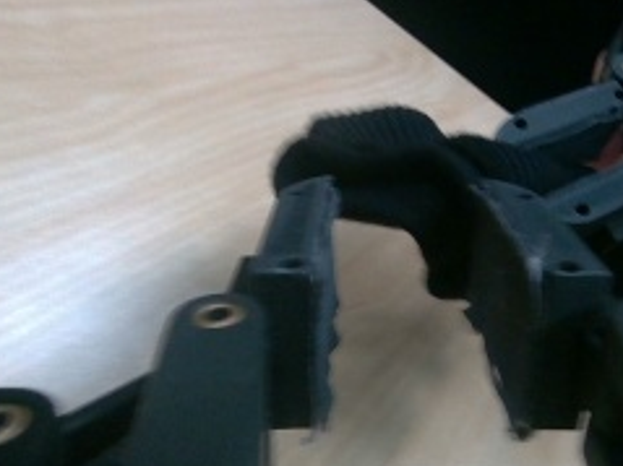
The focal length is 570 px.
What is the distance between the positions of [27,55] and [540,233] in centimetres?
22.9

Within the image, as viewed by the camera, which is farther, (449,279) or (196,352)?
(449,279)

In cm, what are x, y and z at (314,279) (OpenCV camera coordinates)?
(0.1, 0.6, 7.9)

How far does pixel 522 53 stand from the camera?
54.9 cm

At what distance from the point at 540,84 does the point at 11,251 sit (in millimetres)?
523

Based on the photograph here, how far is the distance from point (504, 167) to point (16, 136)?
6.64 inches

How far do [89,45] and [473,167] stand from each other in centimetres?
21.3

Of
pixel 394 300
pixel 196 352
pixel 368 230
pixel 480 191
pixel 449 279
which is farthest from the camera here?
pixel 368 230

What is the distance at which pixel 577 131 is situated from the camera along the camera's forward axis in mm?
137

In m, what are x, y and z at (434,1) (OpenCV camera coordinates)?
(0.128, -0.242, 0.572)

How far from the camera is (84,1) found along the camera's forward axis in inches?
11.49

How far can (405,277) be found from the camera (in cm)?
25.5

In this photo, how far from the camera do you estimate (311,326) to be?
80 mm

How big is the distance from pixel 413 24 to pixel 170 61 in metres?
0.380

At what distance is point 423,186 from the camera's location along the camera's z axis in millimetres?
122

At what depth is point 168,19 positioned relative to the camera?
32.0 centimetres

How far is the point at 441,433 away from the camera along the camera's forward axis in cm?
20.0

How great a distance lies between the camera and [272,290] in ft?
0.259

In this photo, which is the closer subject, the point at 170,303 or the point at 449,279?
the point at 449,279

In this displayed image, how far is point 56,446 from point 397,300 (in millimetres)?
192

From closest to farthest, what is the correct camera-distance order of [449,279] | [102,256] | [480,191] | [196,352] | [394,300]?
[196,352], [480,191], [449,279], [102,256], [394,300]

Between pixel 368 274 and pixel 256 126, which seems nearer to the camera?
pixel 368 274

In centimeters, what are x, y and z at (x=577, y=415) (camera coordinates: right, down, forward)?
(3.8, 2.6, 8.0)
